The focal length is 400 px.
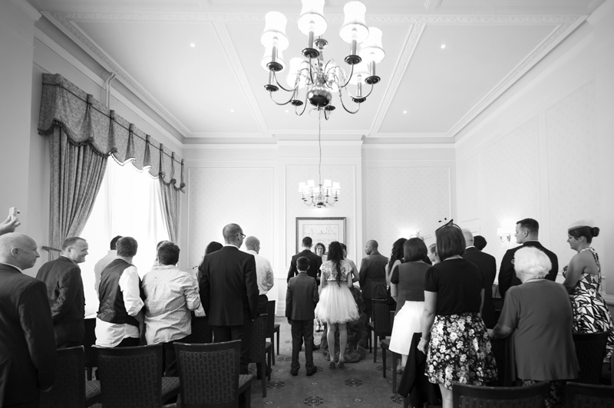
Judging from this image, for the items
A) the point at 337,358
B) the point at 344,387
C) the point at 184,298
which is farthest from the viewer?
the point at 337,358

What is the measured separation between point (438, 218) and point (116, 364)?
27.2 ft

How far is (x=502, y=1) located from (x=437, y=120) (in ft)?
13.9

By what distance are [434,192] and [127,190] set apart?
6.73m

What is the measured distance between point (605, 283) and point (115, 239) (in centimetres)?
551

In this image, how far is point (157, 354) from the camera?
99.6 inches

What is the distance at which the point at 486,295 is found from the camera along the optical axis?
3.92 meters

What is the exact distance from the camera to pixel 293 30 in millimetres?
4910

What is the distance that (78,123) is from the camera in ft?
16.4

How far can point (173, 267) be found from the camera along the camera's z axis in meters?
3.40

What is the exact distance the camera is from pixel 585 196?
4.94 meters

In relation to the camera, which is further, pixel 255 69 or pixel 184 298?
pixel 255 69

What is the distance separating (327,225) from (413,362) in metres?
6.58

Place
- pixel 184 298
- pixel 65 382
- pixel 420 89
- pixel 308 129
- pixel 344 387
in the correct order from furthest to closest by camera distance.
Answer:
1. pixel 308 129
2. pixel 420 89
3. pixel 344 387
4. pixel 184 298
5. pixel 65 382

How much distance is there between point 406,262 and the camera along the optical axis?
3801 mm

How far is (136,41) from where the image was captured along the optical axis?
5188 millimetres

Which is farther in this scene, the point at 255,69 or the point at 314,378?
the point at 255,69

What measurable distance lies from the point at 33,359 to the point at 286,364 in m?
3.54

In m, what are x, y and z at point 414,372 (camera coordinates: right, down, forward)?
(0.73, 1.14, 2.72)

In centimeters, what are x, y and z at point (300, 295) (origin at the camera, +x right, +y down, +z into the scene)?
(-8, 107, 466)

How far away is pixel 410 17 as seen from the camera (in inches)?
182

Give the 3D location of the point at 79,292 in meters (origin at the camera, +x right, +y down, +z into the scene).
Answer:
(-1.97, 0.77, 3.47)

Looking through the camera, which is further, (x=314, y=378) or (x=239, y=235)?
(x=314, y=378)
